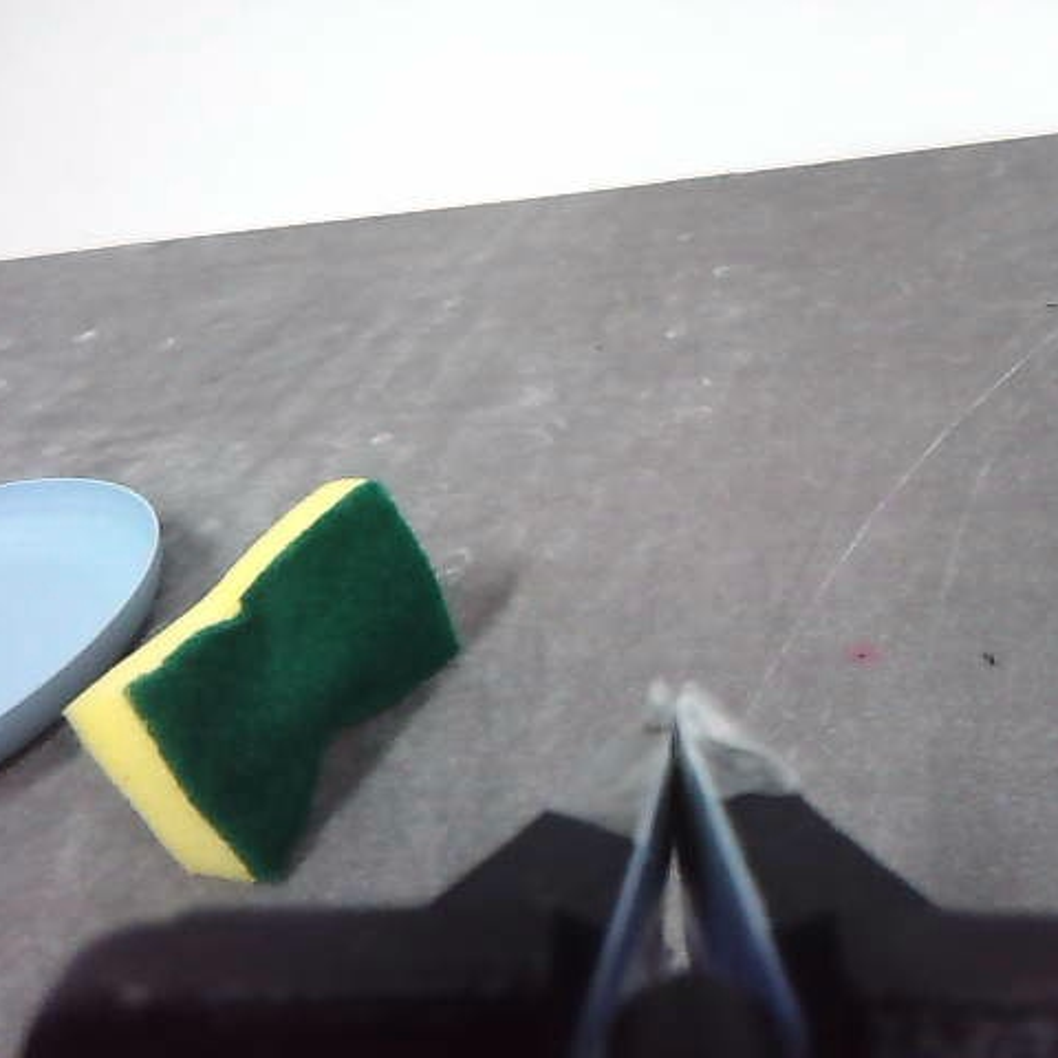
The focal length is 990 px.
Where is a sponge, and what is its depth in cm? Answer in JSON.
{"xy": [210, 726], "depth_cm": 24.5}
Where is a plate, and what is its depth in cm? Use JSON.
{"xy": [54, 552], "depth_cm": 41.1}
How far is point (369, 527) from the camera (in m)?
0.298
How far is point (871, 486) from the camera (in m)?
0.376
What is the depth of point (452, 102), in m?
0.736
